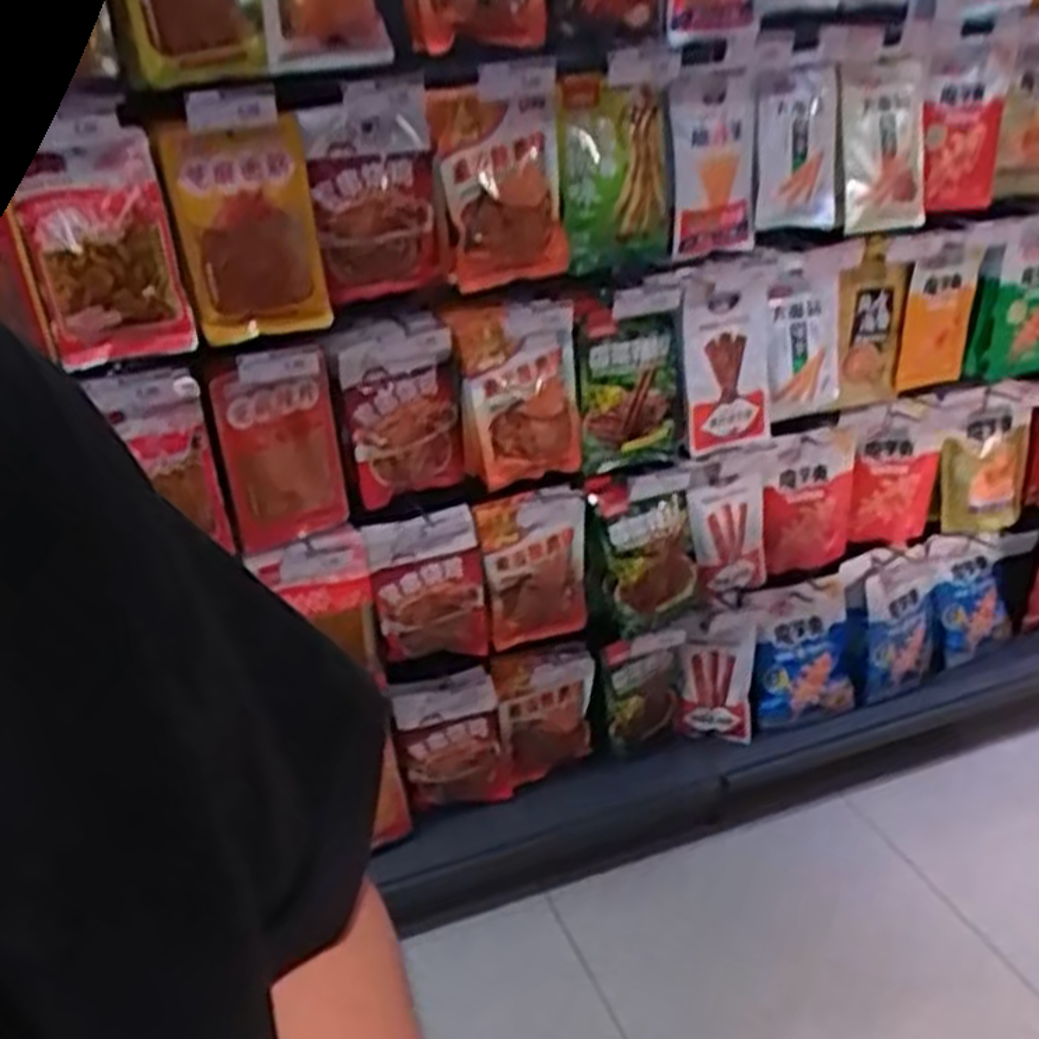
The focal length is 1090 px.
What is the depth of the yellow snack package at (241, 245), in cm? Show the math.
Edge pixels: (180, 121), (221, 347)
True span ≈ 29.3 cm
Span in the image = √((221 − 180)² + (347 − 121)²) = 230 px
Distance from the camera = focal length × true span / span in the image = 1090 × 29.3 / 230 = 138.9 cm
